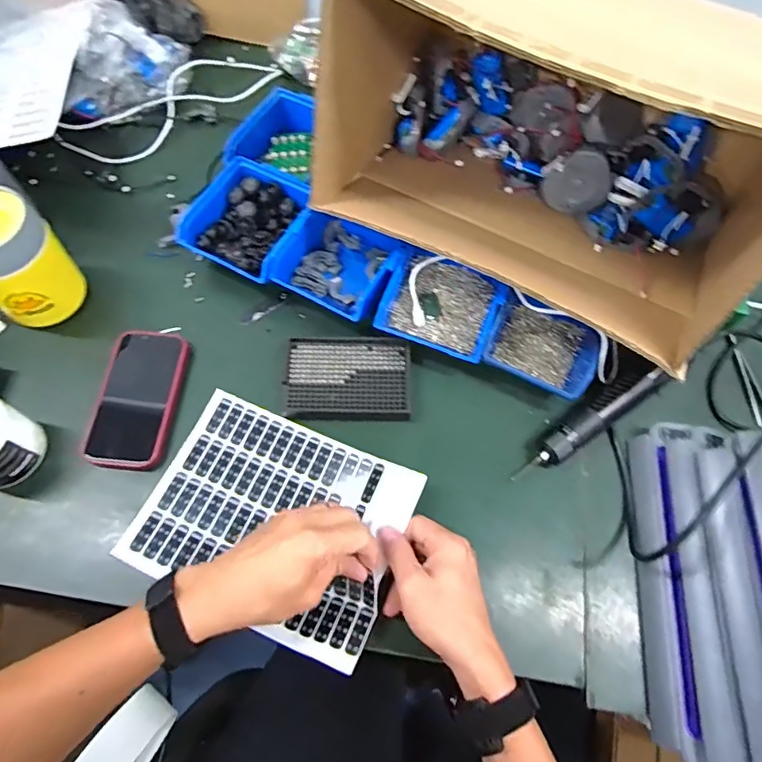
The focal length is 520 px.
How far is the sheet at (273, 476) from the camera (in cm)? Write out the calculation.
Edges: (140, 506), (376, 616)
Actual span across the view ~ 24.9 cm
Span in the image = sqrt((376 - 140)**2 + (616 - 506)**2) = 260 px
Depth = focal length * actual span / span in the image = 520 * 24.9 / 260 = 49.8 cm
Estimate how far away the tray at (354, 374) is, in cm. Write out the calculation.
Edges: (283, 381), (408, 380)
Actual span across the view ~ 13.6 cm
Span in the image = sqrt((408 - 283)**2 + (381 - 380)**2) = 125 px
Depth = focal length * actual span / span in the image = 520 * 13.6 / 125 = 56.6 cm
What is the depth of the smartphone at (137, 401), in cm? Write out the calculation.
Edges: (160, 332), (117, 468)
Actual span across the view ~ 15.2 cm
Span in the image = sqrt((160 - 117)**2 + (468 - 332)**2) = 143 px
Depth = focal length * actual span / span in the image = 520 * 15.2 / 143 = 55.3 cm
